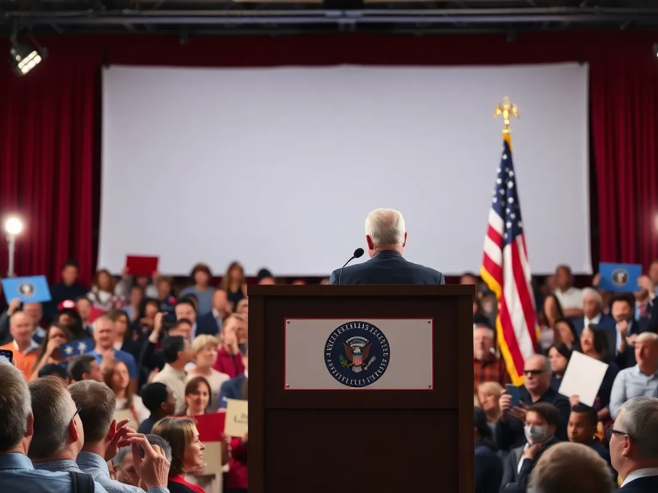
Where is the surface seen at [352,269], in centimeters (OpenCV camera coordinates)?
(8, 8, 344)

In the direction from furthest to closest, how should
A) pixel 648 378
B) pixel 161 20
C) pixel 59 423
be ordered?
pixel 161 20 → pixel 648 378 → pixel 59 423

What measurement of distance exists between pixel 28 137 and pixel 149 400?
27.7 feet

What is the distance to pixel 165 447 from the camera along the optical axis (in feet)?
11.4

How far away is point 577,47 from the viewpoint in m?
12.4

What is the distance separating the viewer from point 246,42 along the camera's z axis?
41.3 ft

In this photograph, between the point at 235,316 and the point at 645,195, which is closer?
the point at 235,316

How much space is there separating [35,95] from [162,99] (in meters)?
1.75

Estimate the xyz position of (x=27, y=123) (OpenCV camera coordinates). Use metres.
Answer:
(-3.95, -1.61, 12.57)

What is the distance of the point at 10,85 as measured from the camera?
12.6m

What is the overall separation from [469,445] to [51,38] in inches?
453

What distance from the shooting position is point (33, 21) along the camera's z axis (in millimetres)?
10848

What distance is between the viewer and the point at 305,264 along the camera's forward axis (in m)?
12.1

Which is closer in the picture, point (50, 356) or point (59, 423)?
point (59, 423)

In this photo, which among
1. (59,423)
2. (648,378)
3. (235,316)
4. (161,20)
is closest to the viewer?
(59,423)

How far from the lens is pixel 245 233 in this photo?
12.2 metres

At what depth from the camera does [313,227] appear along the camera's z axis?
12079mm

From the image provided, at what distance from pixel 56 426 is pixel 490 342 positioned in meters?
4.77

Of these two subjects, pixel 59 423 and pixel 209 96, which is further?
pixel 209 96

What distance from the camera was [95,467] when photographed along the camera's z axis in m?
2.82

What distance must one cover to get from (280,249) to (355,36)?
2980 millimetres

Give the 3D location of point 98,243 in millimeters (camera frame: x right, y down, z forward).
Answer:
(-3040, -35, 12627)

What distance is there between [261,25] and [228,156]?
178cm
